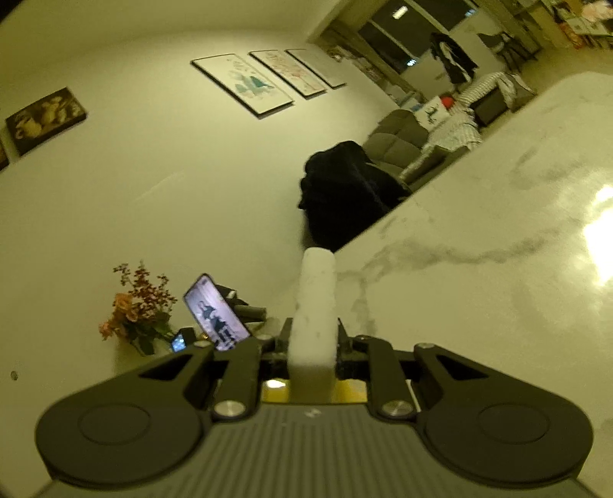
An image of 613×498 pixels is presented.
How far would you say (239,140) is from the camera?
1.440 meters

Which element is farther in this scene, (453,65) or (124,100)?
(453,65)

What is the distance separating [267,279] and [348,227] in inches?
15.75

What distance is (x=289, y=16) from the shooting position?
7.954 ft

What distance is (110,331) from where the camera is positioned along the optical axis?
64.2 cm

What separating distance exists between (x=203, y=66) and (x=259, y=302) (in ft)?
5.338

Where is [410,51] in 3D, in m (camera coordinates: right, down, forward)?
(1.375, -2.965, 3.182)

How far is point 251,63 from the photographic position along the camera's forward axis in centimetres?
186.8

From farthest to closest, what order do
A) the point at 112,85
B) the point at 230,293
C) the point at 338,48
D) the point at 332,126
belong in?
the point at 338,48, the point at 332,126, the point at 112,85, the point at 230,293

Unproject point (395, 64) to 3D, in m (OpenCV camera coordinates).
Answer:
(1.165, -2.788, 3.363)

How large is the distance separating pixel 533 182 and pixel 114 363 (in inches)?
42.43

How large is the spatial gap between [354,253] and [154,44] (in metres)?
2.082

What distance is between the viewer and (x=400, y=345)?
0.809ft

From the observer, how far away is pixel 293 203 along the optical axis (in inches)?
58.51

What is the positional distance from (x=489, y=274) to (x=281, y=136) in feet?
5.563

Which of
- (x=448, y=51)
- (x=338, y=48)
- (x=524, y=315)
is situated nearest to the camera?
(x=524, y=315)

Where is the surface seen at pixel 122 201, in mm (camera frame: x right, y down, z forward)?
(-770, -215, 923)

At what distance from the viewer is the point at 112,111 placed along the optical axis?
1.010 meters

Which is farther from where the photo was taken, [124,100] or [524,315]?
[124,100]

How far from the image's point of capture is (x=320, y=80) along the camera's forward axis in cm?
245.8

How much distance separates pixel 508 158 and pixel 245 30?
9.842ft

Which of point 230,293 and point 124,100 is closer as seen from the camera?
point 230,293

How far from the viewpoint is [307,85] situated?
2.235 m
